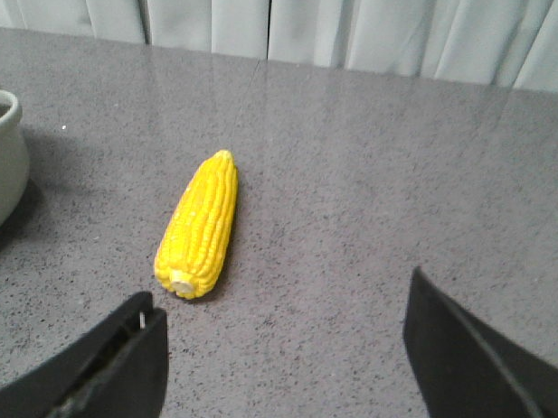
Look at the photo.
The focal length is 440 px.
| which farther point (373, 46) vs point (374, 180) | point (373, 46) |
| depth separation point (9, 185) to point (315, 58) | 33.9 cm |
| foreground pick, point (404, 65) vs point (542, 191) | point (542, 191) |
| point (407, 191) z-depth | 48.6 cm |
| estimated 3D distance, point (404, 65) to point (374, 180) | 29.5 cm |
